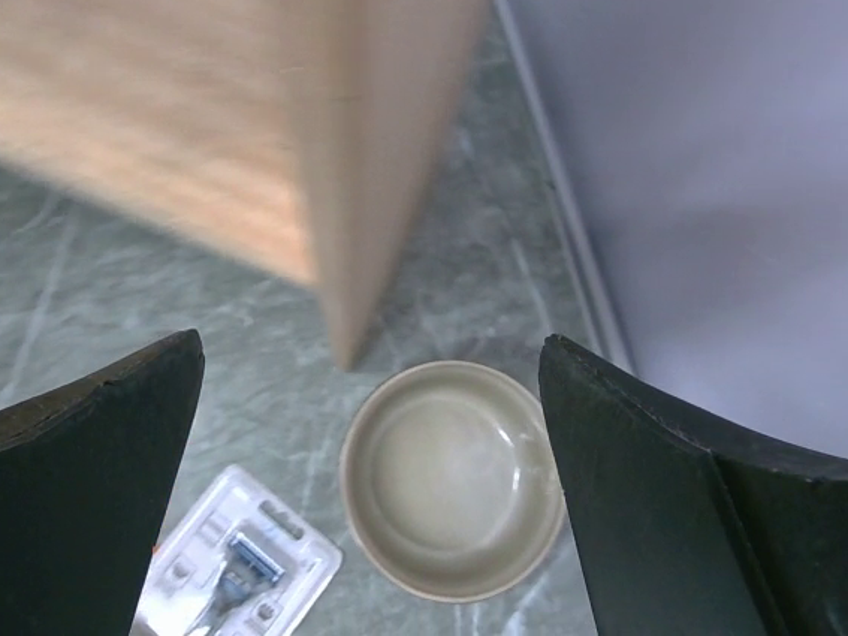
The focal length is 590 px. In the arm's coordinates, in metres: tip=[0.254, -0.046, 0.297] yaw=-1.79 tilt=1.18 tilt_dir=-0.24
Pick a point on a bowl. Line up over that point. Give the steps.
Bowl: at (453, 479)
Spot straight below the gripper: (363, 413)
Error right in the picture ≈ 0.066 m
Error up in the picture ≈ -0.042 m
Picture right, in the arm's axes = (cos(yaw), sin(yaw)) = (cos(-1.79), sin(-1.79)) = (-0.217, -0.976)
Picture up, in the arm's axes = (-sin(yaw), cos(yaw)) = (0.976, -0.217)
Move = error right * picture right + error up * picture up = 0.066 * (-0.217, -0.976) + (-0.042) * (0.976, -0.217) = (-0.055, -0.055) m
Target = tip + move = (0.254, -0.046) + (-0.055, -0.055) = (0.199, -0.101) m
Length of the move = sqrt((-0.055)^2 + (-0.055)^2) = 0.078 m
Lined up before moving (within 0.02 m)? 0.078 >= 0.02, so no
